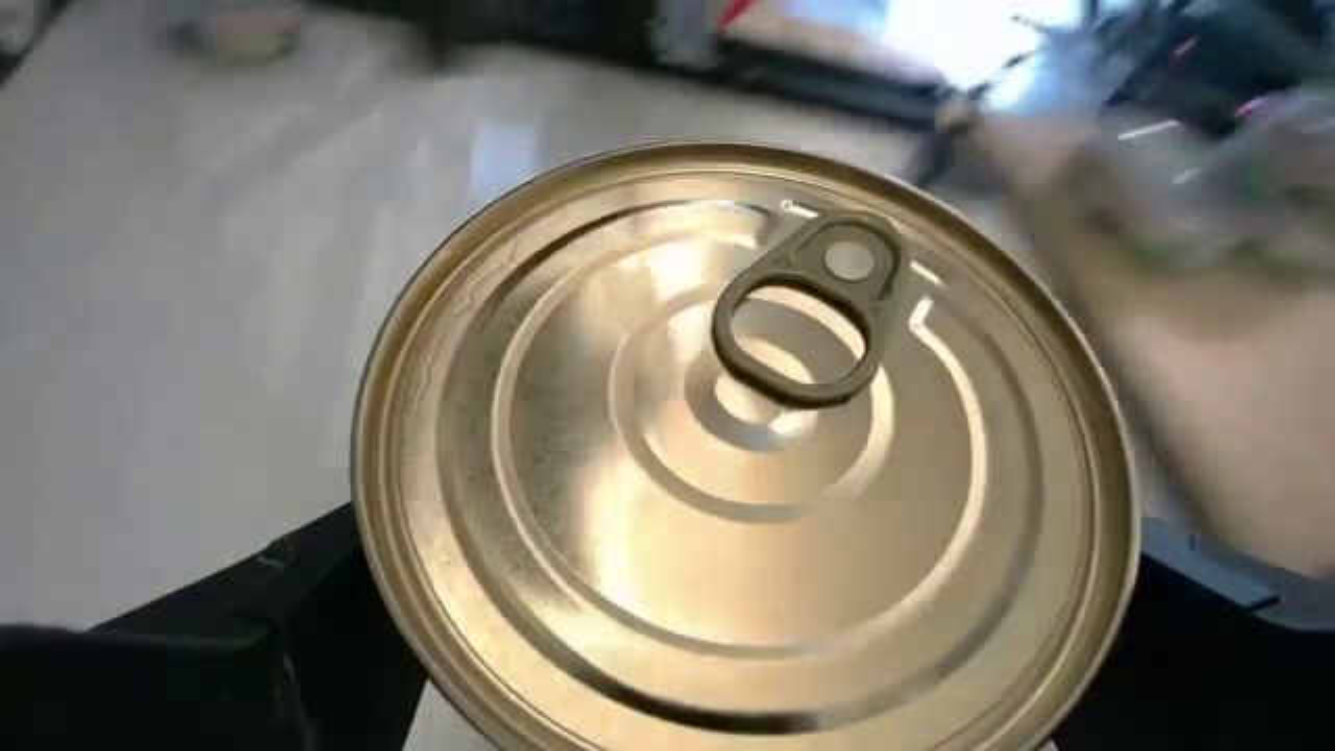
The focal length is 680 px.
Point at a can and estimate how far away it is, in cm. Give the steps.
Location: (747, 518)
Edge pixels: (353, 447), (1125, 447)
Apparent size = 1125 − 353 = 772 px
Real size ≈ 8.6 cm
Distance from the camera = focal length × real size / apparent size = 680 × 8.6 / 772 = 7.6 cm
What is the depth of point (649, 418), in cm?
7.5
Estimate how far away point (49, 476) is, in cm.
26.3
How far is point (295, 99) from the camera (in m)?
0.423
